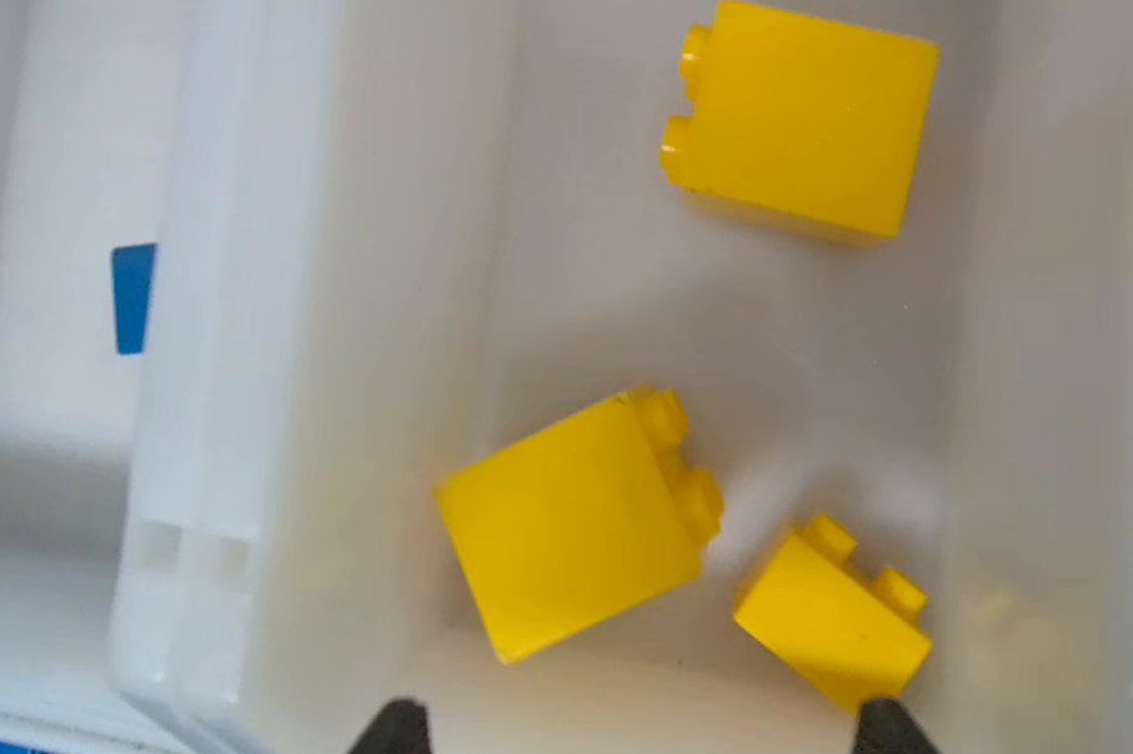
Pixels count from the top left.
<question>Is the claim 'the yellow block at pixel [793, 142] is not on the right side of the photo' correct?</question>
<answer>No.</answer>
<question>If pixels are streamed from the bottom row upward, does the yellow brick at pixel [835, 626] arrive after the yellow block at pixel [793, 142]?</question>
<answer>No.</answer>
